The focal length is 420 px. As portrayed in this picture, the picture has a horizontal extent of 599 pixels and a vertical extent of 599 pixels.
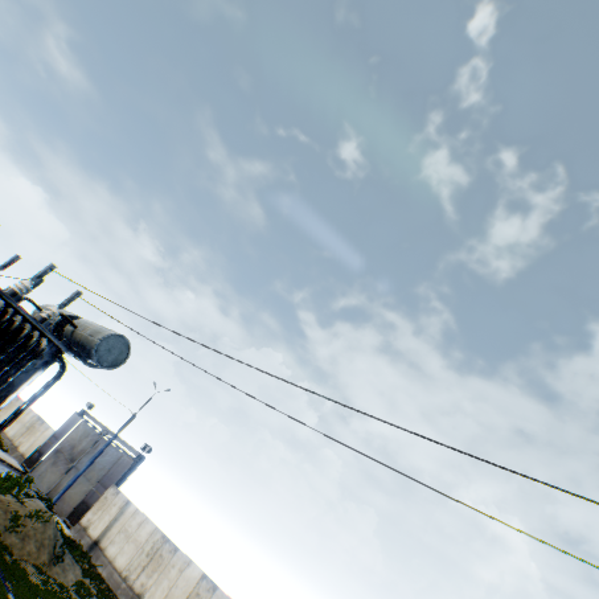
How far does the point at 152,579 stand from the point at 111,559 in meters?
3.67

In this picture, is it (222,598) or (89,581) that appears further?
(89,581)

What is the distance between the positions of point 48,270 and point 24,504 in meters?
18.7

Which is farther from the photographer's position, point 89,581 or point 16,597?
point 89,581

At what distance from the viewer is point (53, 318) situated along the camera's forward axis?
8730 millimetres

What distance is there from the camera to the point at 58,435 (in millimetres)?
36286

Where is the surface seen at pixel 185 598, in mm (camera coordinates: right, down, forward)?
(-5787, 15374, 21345)

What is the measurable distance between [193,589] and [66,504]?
1386 centimetres

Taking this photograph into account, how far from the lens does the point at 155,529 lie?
25190 mm

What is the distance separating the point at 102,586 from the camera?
23.3 metres

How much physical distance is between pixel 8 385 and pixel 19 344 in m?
0.80

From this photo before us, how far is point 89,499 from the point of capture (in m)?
29.4

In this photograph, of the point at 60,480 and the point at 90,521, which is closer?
the point at 90,521

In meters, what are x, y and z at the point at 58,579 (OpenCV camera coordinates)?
(-11.23, 13.20, 19.74)

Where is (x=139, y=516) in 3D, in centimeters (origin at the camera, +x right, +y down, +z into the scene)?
(-999, 1370, 2641)

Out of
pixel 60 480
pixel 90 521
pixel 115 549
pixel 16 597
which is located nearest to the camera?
pixel 16 597

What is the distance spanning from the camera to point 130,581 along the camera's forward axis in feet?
76.6

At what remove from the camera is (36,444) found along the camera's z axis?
3648cm

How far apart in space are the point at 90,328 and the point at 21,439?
36.7 m

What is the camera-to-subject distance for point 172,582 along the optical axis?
73.1 feet

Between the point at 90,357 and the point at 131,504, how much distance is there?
75.1ft

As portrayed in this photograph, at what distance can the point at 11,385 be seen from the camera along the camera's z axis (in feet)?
26.9

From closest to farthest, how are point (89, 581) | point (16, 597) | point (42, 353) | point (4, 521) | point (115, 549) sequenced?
point (42, 353)
point (16, 597)
point (4, 521)
point (89, 581)
point (115, 549)
